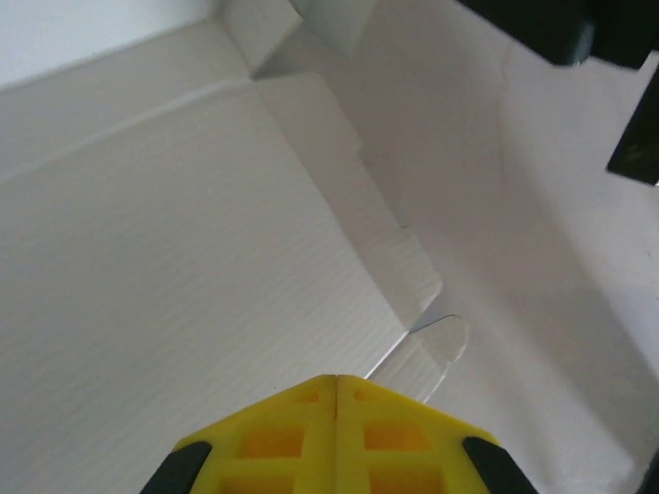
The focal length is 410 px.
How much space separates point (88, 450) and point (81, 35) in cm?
13.3

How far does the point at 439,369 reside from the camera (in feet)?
0.63

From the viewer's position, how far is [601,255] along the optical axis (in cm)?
28.0

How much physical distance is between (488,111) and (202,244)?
0.18 m

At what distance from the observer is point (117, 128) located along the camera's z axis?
13.8 cm

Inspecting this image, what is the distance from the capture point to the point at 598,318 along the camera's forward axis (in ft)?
0.88

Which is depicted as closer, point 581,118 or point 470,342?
point 470,342

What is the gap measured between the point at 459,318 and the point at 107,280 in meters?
0.16

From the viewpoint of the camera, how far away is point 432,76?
21.9cm

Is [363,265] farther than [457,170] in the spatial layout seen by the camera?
No

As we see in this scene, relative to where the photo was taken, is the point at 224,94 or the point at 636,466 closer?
the point at 224,94

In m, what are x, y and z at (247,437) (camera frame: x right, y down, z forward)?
(-0.014, 0.032, 0.067)

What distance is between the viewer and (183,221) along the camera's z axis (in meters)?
0.14

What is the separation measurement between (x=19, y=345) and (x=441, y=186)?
18.6cm

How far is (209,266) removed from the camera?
0.483ft

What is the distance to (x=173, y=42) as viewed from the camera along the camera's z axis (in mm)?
152

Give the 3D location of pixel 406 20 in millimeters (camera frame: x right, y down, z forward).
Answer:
(41, -121, 215)
